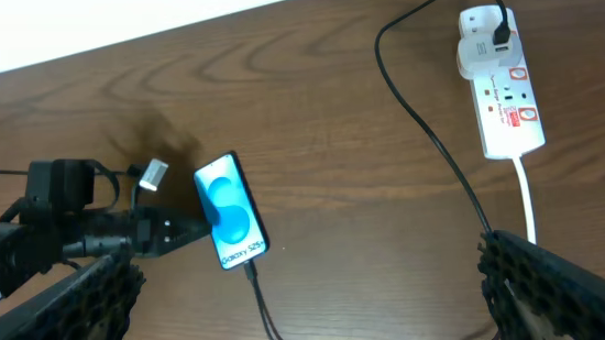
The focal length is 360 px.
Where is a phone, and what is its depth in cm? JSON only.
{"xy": [240, 240], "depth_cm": 50.4}
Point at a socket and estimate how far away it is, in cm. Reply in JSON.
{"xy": [506, 110], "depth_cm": 43.2}
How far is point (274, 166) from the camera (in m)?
0.529
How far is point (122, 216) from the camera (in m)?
0.453
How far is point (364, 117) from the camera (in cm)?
51.0
